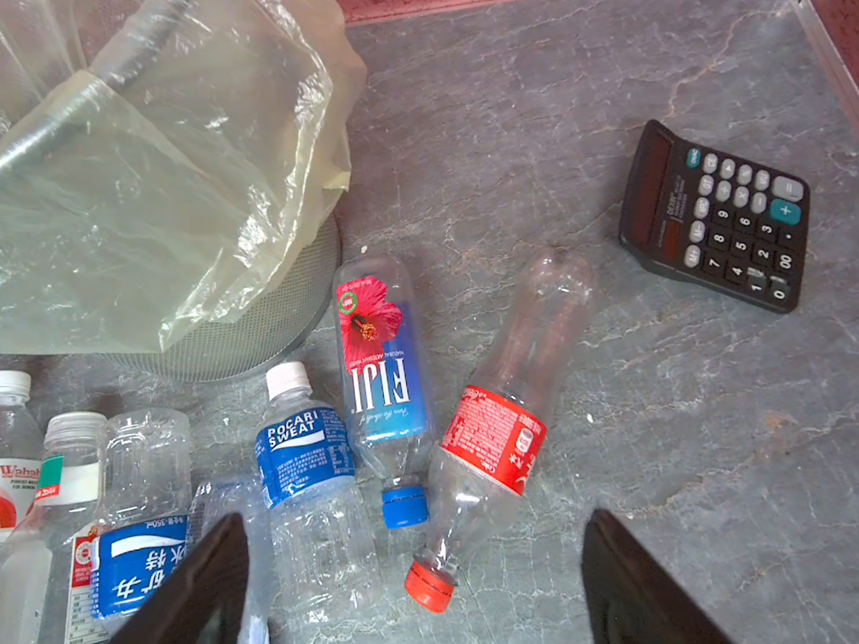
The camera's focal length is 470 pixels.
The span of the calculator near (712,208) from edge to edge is 14.8 cm.
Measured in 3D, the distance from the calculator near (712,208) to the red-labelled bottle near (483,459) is 27.1 cm.
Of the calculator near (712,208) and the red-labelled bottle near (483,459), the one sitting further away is the calculator.
